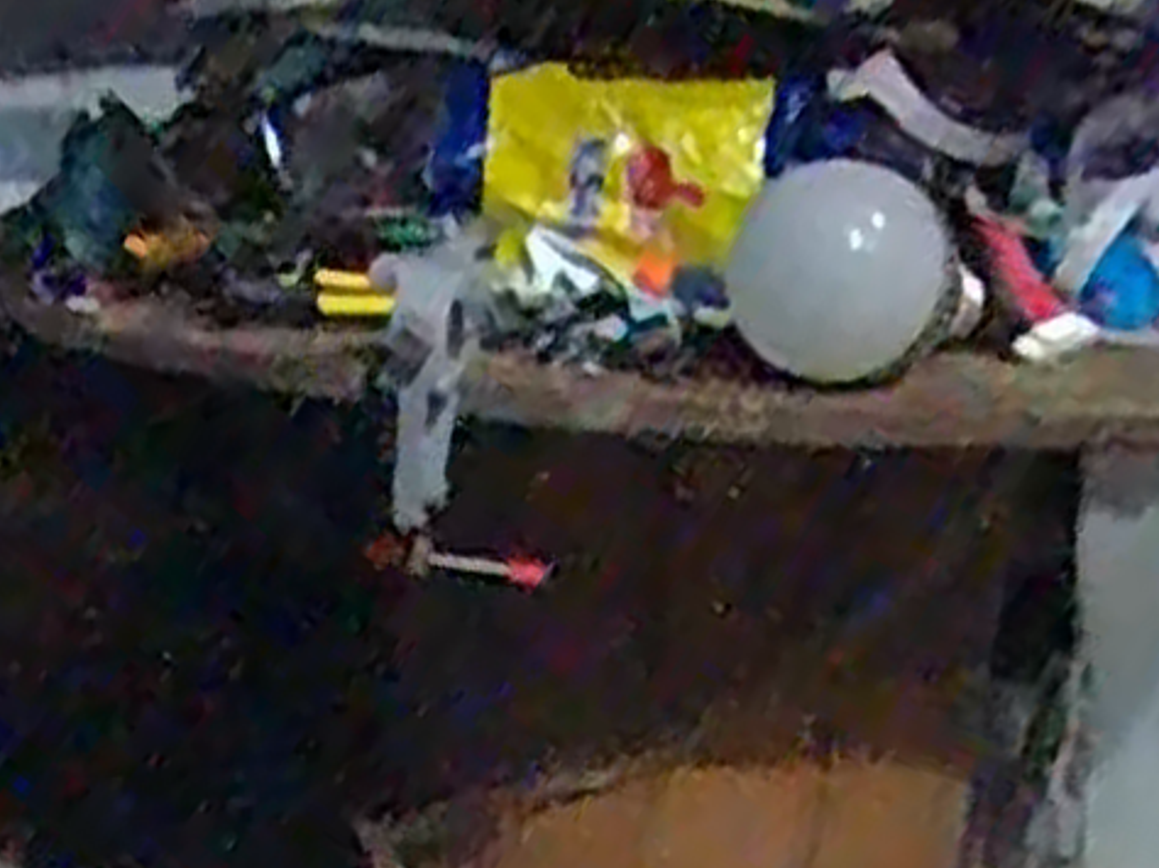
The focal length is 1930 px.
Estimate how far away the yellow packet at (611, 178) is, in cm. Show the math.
Endpoints: (480, 180), (764, 178)
Actual span ≈ 10.1 cm
Apparent span = √((764 - 480)² + (180 - 178)²) = 284 px
Depth = focal length · actual span / apparent span = 1930 · 10.1 / 284 = 68.6 cm
